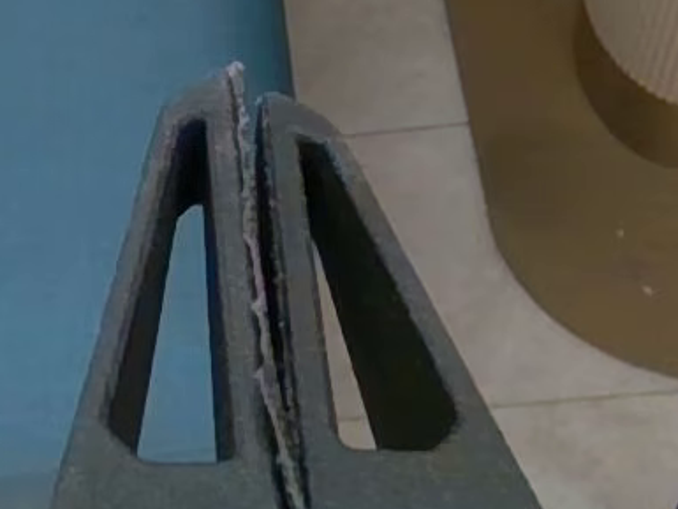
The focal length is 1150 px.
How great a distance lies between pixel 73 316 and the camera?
23.85 inches

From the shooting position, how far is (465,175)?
48.54 inches

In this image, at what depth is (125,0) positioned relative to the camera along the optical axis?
0.73m

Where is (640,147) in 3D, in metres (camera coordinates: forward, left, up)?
(1.232, -0.298, 0.112)

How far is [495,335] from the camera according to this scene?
3.709 ft

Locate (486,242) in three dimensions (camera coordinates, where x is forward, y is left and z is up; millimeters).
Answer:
(1189, -141, 15)

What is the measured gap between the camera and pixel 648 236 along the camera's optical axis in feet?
3.87

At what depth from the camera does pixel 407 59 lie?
1.32 meters

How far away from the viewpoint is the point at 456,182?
1.23m

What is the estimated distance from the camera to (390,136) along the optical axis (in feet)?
4.14

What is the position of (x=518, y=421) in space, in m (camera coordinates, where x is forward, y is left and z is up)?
(1.089, -0.154, -0.147)

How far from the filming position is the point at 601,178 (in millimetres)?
1215
